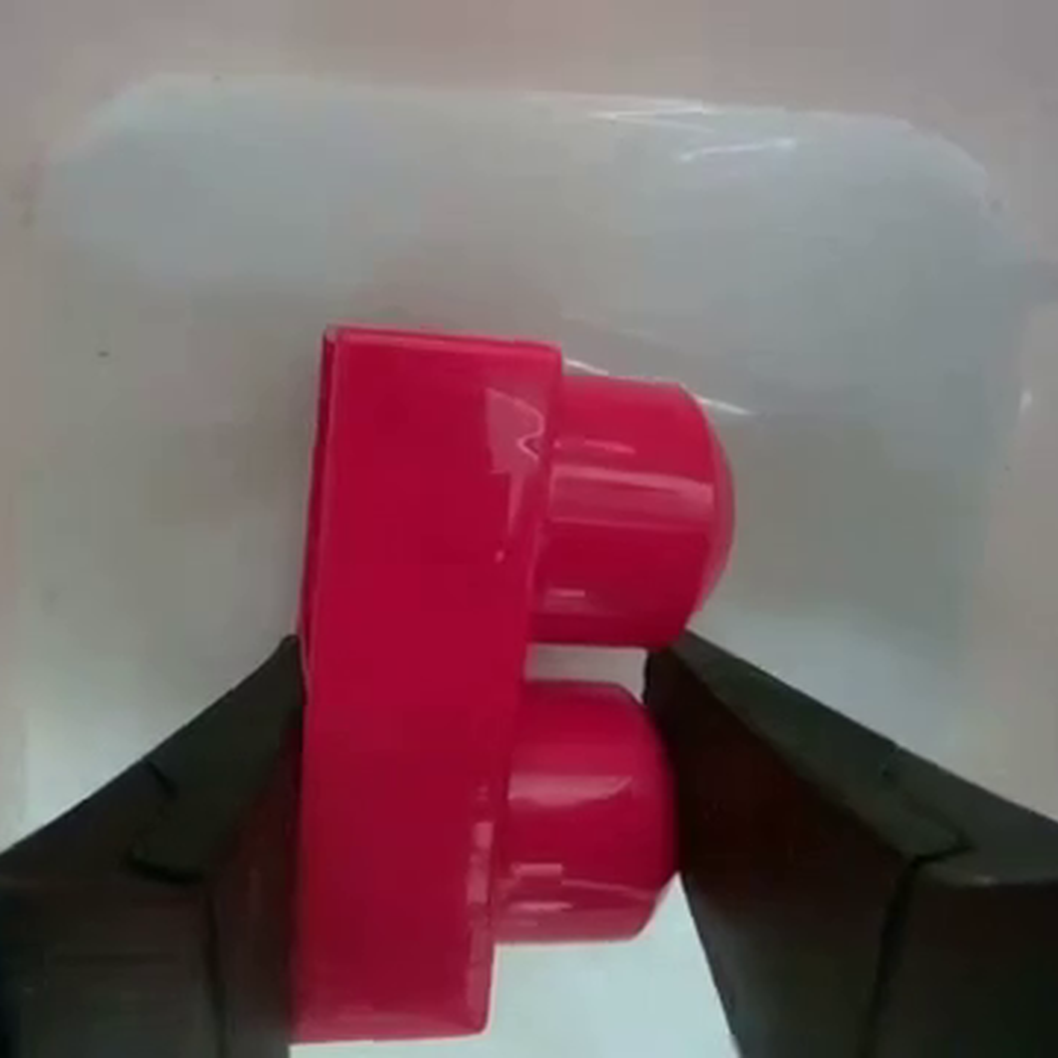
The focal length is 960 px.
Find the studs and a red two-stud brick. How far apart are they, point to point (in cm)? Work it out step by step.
Studs: pixel (612, 794), depth: about 9.0 cm
Red two-stud brick: pixel (480, 592), depth: about 8.4 cm
Difference in the image plane: about 2.3 cm
Depth difference = 9.0 - 8.4 = 0.6 cm
Total distance = sqrt(difference in the image plane^2 + depth difference^2) = sqrt(2.3^2 + 0.6^2) = 2.4 cm
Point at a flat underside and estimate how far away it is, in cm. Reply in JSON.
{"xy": [336, 692], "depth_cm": 8.3}
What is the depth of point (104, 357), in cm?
11.9
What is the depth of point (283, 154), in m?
0.115
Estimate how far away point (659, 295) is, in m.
0.120
